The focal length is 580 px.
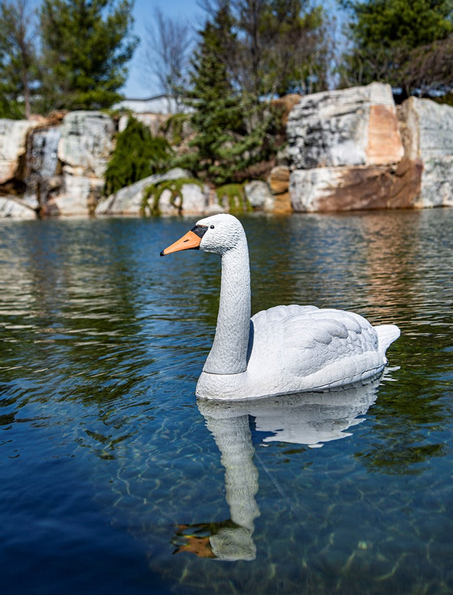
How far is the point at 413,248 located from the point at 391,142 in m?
15.6

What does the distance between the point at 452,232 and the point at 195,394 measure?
12.5 m

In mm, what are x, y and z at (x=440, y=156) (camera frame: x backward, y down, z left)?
(-26797, -6483, -9865)

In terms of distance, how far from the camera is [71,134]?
1375 inches

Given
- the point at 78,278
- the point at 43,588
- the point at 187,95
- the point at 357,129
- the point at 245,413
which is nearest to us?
the point at 43,588

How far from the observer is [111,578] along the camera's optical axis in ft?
8.00

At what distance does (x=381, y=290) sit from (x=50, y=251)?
9.50 meters

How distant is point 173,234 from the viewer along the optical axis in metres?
17.7

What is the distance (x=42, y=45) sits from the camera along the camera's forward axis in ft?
146

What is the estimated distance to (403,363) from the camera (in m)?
5.09

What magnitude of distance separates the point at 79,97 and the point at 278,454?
42134 mm

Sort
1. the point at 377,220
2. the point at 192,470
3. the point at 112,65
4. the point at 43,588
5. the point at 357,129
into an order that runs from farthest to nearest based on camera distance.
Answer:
1. the point at 112,65
2. the point at 357,129
3. the point at 377,220
4. the point at 192,470
5. the point at 43,588

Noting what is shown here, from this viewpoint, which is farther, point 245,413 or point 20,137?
point 20,137

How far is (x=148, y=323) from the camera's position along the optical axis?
7.04 m

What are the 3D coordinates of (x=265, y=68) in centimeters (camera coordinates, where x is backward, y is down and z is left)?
(-3425, -1348, -232)

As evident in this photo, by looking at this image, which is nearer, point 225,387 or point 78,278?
point 225,387

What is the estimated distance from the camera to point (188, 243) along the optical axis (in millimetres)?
4055

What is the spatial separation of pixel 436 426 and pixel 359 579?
1625 millimetres

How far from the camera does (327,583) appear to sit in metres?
2.36

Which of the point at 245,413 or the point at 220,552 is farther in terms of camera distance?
the point at 245,413

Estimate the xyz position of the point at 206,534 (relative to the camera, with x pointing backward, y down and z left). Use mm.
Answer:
(-2697, 1099, 91)

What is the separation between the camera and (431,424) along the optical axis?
379 cm

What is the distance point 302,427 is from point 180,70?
155 feet
